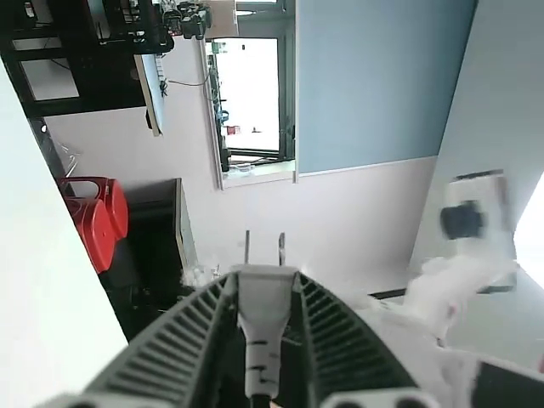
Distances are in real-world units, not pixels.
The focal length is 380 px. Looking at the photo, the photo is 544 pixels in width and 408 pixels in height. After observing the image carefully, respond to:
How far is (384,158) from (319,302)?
2.380 meters

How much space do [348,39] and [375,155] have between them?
708 mm

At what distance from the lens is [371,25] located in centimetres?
192.3

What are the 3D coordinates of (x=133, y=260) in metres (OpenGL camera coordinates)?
(-0.795, -0.314, -2.193)

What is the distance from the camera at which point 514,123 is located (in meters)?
1.750

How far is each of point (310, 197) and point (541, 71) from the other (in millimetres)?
1336

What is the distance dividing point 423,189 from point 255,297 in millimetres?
2697

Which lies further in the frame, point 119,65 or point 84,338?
point 119,65

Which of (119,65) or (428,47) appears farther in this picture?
(428,47)

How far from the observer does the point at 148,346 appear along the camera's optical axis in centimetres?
8.6

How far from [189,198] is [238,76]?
0.760 meters

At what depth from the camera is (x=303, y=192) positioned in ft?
7.999

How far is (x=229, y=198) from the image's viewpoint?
2.357 metres

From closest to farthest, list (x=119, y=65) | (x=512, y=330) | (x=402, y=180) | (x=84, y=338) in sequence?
(x=84, y=338)
(x=119, y=65)
(x=512, y=330)
(x=402, y=180)

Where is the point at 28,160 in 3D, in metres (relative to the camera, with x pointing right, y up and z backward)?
(-0.251, 0.047, -0.397)

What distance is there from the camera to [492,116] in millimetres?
1894

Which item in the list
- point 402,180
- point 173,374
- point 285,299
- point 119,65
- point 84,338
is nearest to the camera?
point 173,374

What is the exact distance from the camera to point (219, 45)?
6.450 ft

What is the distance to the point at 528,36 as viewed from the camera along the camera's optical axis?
5.354 feet

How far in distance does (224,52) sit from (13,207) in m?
1.819

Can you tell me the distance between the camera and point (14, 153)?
0.370 m

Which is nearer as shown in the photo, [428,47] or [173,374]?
[173,374]

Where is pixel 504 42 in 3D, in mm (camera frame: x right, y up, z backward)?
(1075, 753, -1776)
